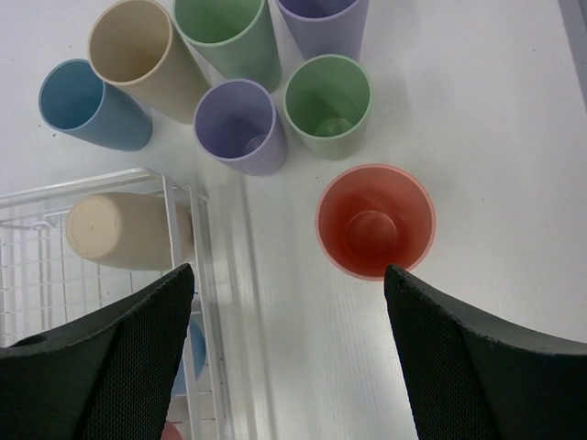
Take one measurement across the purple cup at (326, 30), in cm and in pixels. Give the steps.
Real size ~ 7.0 cm
Edge pixels: (290, 30), (363, 30)
Apparent size = 363 - 290 = 73 px
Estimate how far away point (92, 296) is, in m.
0.443
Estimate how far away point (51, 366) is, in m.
0.061
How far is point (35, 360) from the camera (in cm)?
5.8
